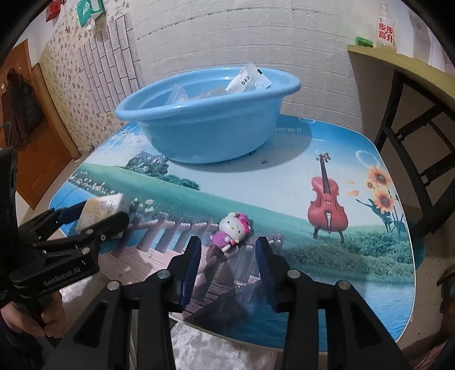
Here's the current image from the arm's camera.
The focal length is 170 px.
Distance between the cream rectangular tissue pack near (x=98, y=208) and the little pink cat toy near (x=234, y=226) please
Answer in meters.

Roughly 0.150 m.

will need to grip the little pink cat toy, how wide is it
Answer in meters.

Around 0.024 m across.

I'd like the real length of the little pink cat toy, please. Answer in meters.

That's around 0.036 m.

